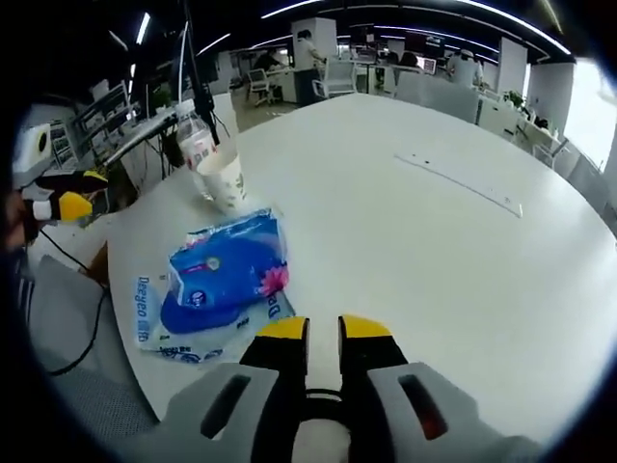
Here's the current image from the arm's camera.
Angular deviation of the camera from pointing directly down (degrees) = 42
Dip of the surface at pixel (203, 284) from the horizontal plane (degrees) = 19
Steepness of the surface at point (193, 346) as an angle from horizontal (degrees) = 9
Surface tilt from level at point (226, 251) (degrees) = 40
